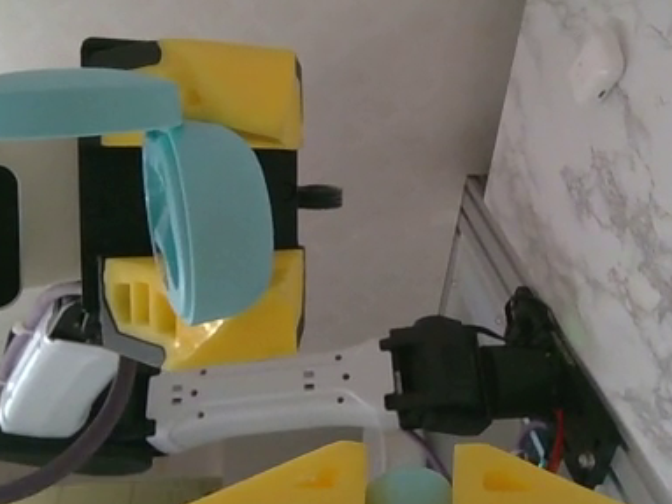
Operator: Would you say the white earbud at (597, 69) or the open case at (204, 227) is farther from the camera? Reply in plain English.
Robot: The white earbud is the more distant one.
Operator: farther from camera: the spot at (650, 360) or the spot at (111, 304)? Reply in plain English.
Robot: Farther: the spot at (650, 360)
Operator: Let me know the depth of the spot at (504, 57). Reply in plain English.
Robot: 75 centimetres.
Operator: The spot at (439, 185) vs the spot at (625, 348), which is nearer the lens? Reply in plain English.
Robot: The spot at (625, 348) is in front.
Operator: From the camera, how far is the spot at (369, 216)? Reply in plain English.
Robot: Somewhere near 84 centimetres.
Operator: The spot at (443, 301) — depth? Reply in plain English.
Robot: It's 92 centimetres away.
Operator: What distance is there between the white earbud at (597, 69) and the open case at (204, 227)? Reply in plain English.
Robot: I'd say 45 centimetres.
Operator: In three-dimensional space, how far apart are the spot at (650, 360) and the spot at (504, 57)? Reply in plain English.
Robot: Around 42 centimetres, point to point.
